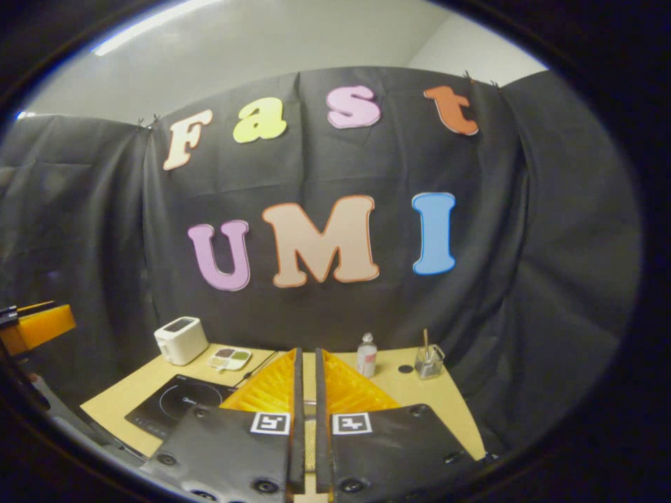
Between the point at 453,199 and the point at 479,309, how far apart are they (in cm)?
49.8

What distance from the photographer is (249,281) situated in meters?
0.795

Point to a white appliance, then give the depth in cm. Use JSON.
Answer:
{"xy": [179, 340], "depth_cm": 63.1}

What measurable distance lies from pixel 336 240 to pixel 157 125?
4.002ft

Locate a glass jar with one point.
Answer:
(428,361)

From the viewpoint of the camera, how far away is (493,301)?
0.735 meters

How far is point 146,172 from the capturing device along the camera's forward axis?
77.1 centimetres

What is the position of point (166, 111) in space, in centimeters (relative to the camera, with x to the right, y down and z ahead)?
(-94.8, -96.6, 77.3)

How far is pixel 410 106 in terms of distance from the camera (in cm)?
66.0

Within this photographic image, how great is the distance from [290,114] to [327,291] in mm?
776

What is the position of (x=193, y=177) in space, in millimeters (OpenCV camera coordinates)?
(-586, -361, 756)

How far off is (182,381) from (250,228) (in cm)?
66.2

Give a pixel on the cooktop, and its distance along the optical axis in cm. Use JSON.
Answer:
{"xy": [179, 404], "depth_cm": 36.1}

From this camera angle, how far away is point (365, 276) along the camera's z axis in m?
0.764

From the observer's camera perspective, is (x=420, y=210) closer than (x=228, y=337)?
Yes

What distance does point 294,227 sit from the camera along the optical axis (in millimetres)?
755

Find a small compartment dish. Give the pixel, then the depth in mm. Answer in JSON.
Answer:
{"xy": [229, 358], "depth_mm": 716}

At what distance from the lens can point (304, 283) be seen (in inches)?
30.87

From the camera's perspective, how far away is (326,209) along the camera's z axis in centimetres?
74.3

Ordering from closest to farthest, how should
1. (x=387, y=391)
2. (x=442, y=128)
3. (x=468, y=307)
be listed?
(x=387, y=391) < (x=442, y=128) < (x=468, y=307)

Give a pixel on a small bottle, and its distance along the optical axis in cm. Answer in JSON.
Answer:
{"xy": [366, 355], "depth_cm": 62.5}

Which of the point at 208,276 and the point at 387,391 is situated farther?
the point at 208,276
